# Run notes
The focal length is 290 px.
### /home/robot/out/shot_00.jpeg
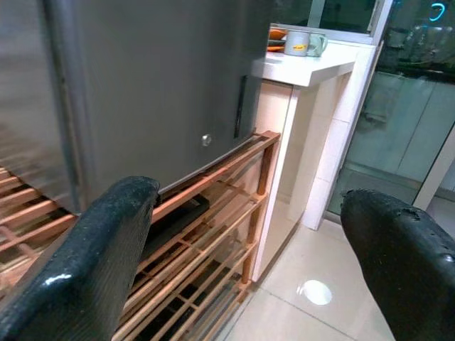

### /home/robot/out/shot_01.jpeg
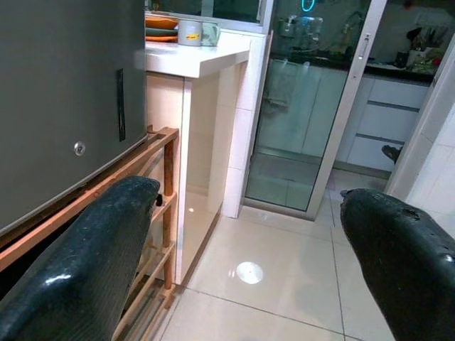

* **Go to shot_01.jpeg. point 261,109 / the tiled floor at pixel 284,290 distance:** 78.3 cm
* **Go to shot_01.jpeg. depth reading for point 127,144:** 50.4 cm
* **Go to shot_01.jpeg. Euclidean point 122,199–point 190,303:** 98.6 cm
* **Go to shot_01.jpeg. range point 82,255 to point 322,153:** 135.2 cm
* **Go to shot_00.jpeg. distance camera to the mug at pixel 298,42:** 94.2 cm
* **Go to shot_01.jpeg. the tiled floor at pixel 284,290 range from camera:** 104.0 cm
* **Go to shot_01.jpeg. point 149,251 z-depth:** 78.2 cm
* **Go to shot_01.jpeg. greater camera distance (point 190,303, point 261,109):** Point 261,109
